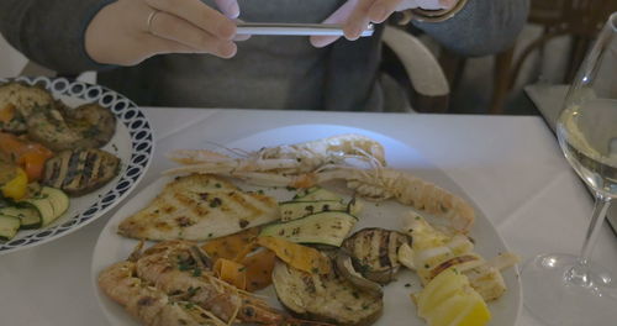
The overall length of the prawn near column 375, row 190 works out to 20 cm.
